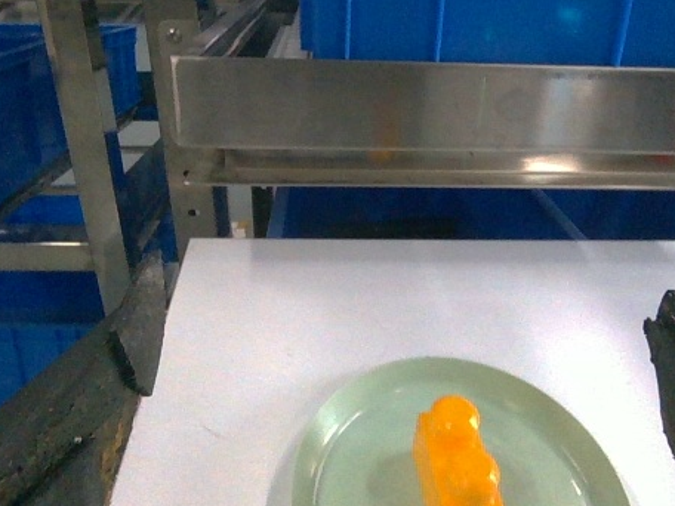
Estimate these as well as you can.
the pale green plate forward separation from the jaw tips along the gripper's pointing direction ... 13.3 centimeters
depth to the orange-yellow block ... 29.7 centimeters
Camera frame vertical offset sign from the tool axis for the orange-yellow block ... Down
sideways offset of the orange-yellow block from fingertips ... Right by 4.7 centimeters
